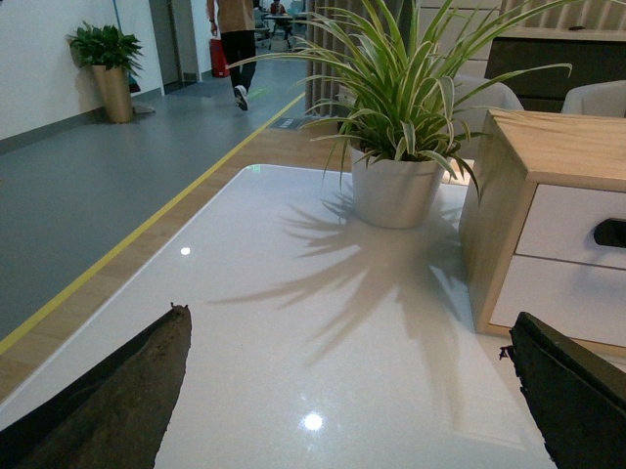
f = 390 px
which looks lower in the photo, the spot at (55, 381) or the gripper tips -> the spot at (55, 381)
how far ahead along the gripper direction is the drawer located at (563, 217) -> 26.1 centimetres
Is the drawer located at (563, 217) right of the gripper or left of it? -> right
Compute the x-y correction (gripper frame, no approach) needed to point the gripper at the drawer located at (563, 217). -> right 23.7 centimetres / down 10.1 centimetres
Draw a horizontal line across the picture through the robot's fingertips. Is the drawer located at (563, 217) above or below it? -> above
